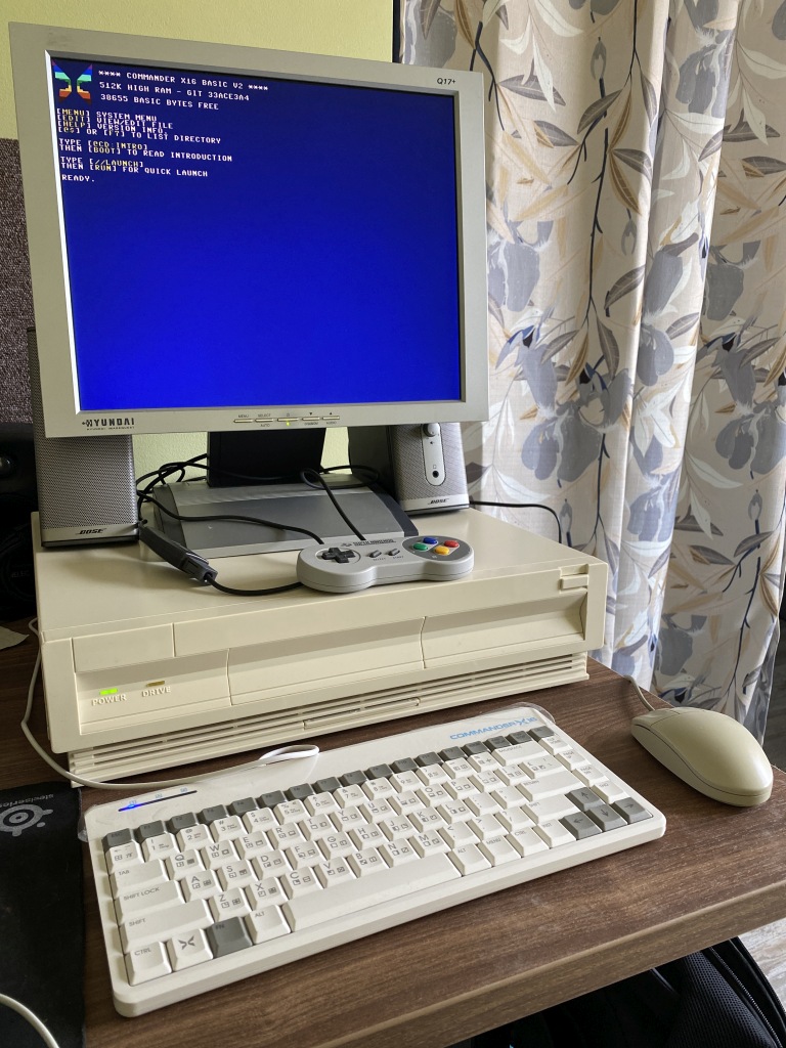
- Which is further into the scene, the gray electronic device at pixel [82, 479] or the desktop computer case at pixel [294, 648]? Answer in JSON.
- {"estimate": "gray electronic device"}
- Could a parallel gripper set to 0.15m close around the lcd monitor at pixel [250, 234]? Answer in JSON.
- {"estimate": false}
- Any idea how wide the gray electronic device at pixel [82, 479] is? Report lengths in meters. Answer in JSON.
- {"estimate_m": 0.081}
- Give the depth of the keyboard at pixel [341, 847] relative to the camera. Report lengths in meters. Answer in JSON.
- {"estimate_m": 0.582}
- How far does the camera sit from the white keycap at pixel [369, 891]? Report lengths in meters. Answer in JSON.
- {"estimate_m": 0.556}
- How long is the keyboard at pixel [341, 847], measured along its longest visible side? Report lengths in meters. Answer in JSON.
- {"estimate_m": 0.306}
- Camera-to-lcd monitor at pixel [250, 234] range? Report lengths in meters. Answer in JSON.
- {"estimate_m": 0.782}
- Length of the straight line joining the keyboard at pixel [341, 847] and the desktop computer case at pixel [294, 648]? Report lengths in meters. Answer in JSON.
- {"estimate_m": 0.160}
